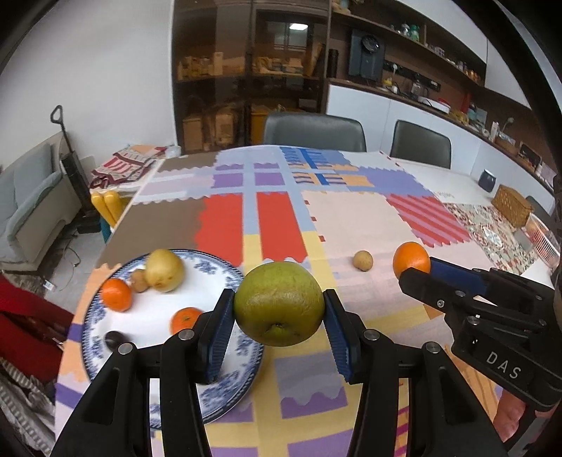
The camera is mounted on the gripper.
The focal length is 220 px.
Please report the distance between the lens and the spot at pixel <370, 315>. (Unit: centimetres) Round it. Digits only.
22
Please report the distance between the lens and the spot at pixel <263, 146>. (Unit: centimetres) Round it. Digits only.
62
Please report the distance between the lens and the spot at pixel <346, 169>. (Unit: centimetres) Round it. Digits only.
52
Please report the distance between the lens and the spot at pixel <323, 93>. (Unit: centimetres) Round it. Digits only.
96
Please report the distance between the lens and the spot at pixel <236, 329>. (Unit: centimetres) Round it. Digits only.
20
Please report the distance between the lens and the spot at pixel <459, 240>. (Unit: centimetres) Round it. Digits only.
33
